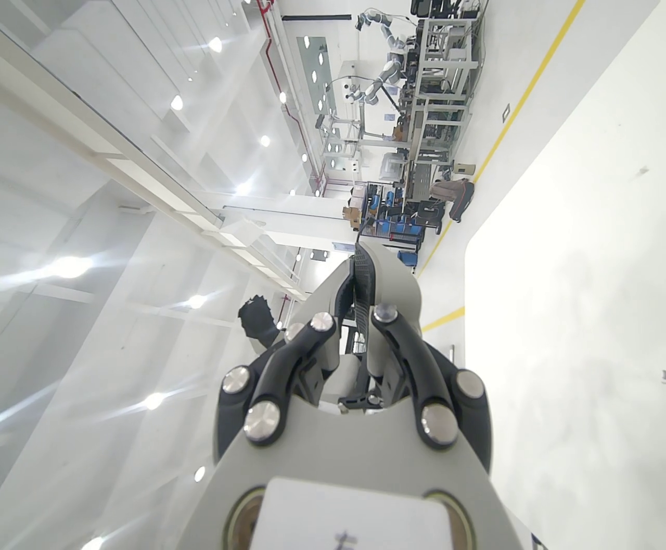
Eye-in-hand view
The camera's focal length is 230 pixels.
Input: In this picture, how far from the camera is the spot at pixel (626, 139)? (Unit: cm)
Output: approximately 27.4 cm
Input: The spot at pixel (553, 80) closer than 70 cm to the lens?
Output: no
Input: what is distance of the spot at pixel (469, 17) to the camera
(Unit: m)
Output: approximately 3.221 m
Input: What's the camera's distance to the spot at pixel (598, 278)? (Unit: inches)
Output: approximately 11.2 in
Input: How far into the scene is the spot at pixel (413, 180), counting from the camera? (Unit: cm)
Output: approximately 411.5 cm
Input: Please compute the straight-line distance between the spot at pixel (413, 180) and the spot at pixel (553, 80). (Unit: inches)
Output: approximately 104.3 in
